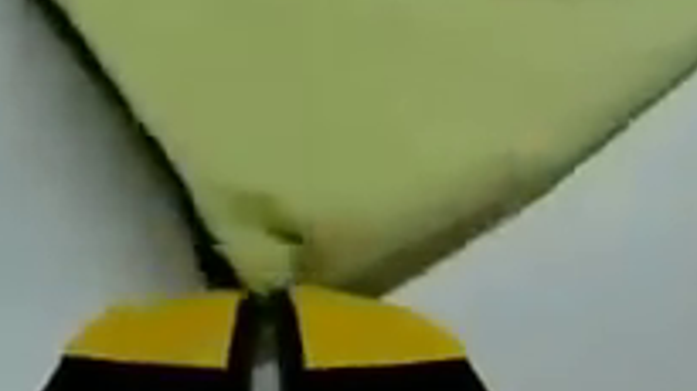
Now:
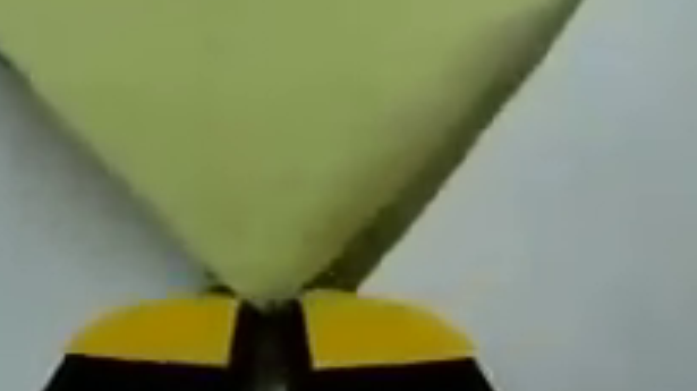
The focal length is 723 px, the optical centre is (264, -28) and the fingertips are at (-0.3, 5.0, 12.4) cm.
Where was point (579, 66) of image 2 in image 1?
[567, 218]
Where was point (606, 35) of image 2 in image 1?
[601, 199]
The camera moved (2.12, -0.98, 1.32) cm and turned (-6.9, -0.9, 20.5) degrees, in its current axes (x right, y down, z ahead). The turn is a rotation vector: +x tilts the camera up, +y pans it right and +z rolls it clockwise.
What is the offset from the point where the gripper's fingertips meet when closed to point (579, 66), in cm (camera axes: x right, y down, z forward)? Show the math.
Match in image 1: (567, 218)
Lens distortion: too large to triangulate
Estimated depth ≈ 15.0 cm
Right of the camera ≈ 7.0 cm
Down from the camera ≈ 2.1 cm
From the fingertips = (right, down, depth) − fingertips = (7.0, 2.1, 15.0) − (-0.3, 5.0, 12.4) = (7.3, -2.9, 2.6) cm
Between the fingers? no
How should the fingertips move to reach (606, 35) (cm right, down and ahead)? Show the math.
Match in image 1: (601, 199)
Lens distortion: too large to triangulate
Estimated depth ≈ 15.5 cm
Right of the camera ≈ 8.0 cm
Down from the camera ≈ 1.5 cm
From the fingertips = (right, down, depth) − fingertips = (8.0, 1.5, 15.5) − (-0.3, 5.0, 12.4) = (8.3, -3.5, 3.1) cm
Between the fingers? no
